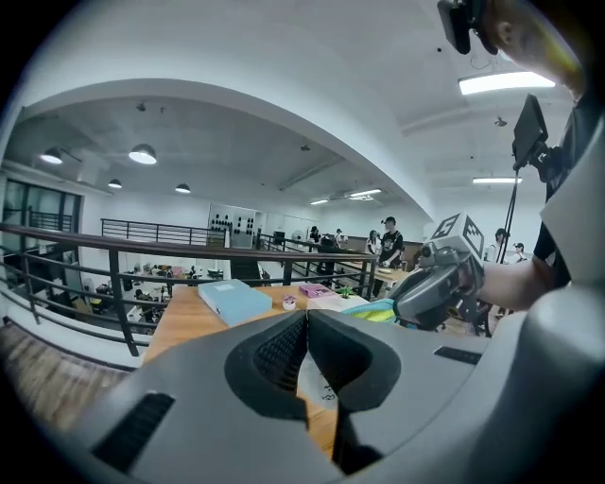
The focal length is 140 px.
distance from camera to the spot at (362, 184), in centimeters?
Around 504.7 cm.
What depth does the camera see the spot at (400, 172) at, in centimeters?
Depth: 200.6 cm.
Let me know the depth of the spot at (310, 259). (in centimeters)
Approximately 123.3 cm.
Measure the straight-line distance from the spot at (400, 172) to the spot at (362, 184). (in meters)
Estimated: 3.262 m.
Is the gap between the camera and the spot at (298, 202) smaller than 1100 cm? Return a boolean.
True
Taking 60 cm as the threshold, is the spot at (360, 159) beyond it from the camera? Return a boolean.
True
